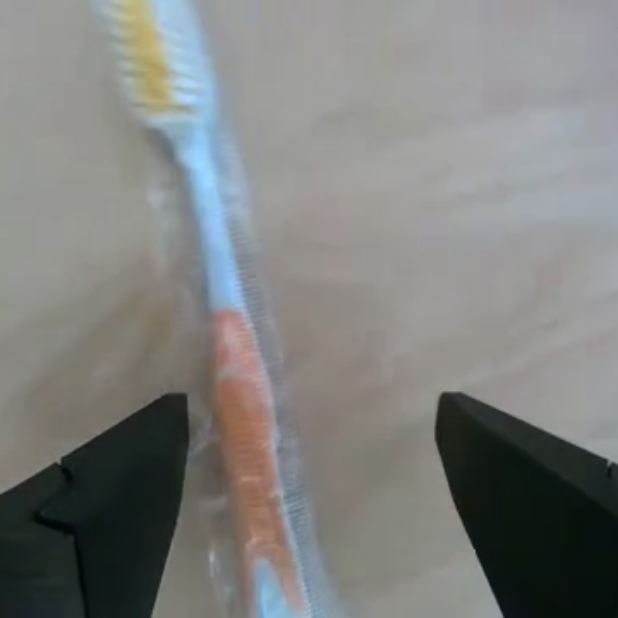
What's the left-right, up-down, front-back correction to get the jaws on the wrapped orange-and-white toothbrush at (220, 294)?

left by 1.8 cm, up by 2.1 cm, forward by 1.0 cm

